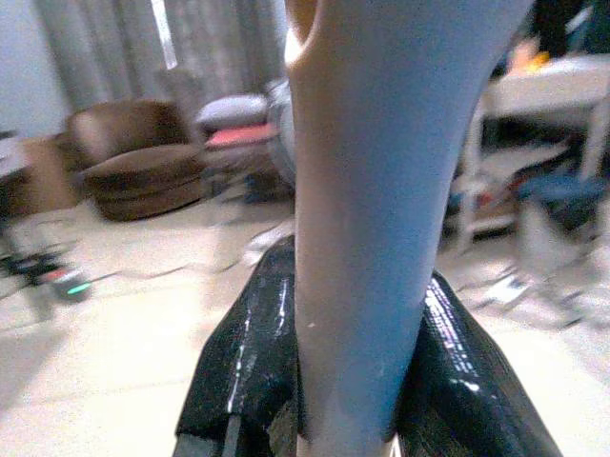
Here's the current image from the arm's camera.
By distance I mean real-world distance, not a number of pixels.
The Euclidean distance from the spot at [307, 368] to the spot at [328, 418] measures 0.4 inches.
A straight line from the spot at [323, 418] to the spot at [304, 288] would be 0.9 inches long.
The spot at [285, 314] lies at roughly 2.5 inches from the camera.
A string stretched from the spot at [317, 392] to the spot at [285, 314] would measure 0.6 inches.
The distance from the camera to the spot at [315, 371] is 2.5 inches.
